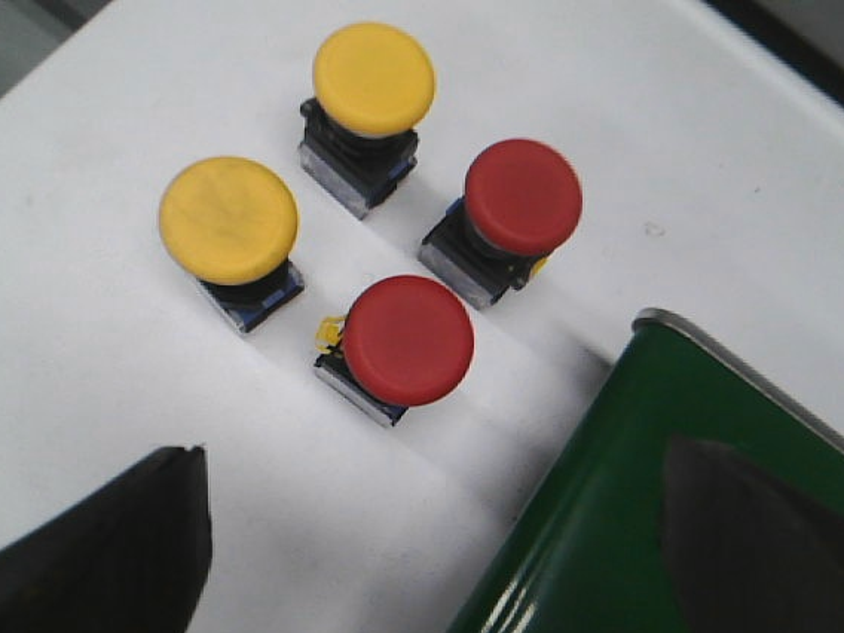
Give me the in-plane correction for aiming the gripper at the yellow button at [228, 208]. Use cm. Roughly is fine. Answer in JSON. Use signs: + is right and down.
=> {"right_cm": -6, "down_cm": -3}
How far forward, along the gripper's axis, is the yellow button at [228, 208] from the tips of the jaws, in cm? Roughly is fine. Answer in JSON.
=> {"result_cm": 11}
